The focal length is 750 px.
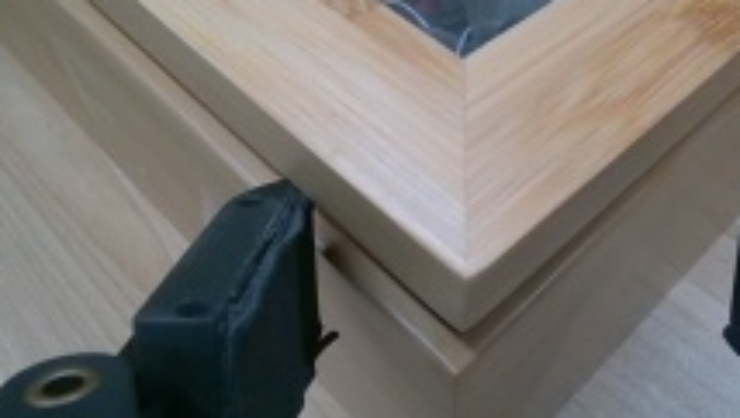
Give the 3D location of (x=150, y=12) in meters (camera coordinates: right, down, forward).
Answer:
(-0.028, -0.025, 0.099)

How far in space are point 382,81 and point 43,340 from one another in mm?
132

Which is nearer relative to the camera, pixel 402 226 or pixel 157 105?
pixel 402 226

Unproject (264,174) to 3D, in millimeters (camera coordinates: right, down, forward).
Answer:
(-13, -5, 99)

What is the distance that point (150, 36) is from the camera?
0.105 meters

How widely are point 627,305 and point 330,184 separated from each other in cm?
8.5

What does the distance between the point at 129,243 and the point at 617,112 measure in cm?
14.8

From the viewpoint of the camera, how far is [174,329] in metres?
0.067

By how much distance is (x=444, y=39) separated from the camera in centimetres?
14.9

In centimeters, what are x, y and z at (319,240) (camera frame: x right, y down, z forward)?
(-0.6, 0.4, 9.4)

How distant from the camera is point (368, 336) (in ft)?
0.327

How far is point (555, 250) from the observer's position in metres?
0.082

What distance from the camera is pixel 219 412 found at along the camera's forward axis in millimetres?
68

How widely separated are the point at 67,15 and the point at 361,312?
0.080 m

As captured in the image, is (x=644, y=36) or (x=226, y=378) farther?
(x=644, y=36)

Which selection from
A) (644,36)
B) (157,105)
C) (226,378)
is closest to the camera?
(226,378)

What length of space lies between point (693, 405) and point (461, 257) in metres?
0.110

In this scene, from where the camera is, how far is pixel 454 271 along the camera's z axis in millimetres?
79

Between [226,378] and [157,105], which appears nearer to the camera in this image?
[226,378]

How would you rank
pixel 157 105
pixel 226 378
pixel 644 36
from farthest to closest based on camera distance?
pixel 157 105 > pixel 644 36 > pixel 226 378

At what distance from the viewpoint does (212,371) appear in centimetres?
6.7

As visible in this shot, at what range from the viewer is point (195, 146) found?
0.376 ft
